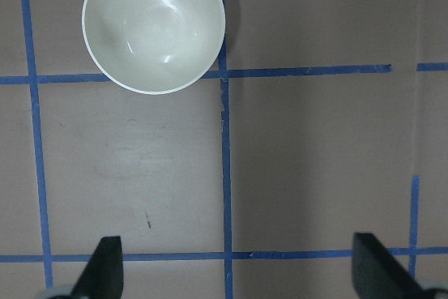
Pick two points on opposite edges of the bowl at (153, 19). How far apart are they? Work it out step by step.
Physical span: about 15.5 cm
Edges: (82, 21), (224, 21)
Apparent span = 224 - 82 = 142 px
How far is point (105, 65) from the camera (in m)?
0.431
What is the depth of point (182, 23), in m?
0.465
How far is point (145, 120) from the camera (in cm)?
48.7
